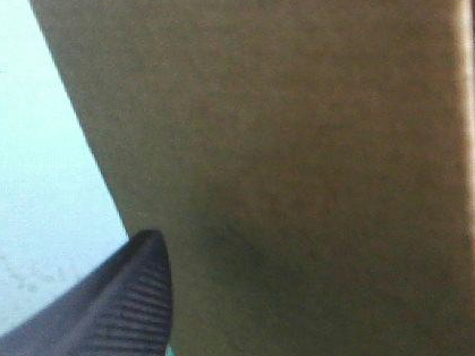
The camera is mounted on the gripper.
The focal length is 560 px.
the brown cardboard box seen at <260, 35> side relative to gripper (left/right) - left
wrist image vertical delta from the gripper axis to the brown cardboard box seen at <260, 35> - up 5.2 centimetres
